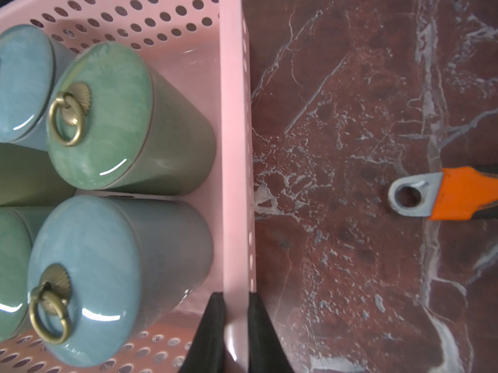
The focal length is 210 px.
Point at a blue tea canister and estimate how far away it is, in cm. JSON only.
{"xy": [121, 258], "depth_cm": 9.8}
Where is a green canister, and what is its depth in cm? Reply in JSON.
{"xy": [132, 139], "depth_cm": 10.4}
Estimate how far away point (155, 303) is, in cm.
11.0
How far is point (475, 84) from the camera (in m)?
0.131
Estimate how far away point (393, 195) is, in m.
0.130
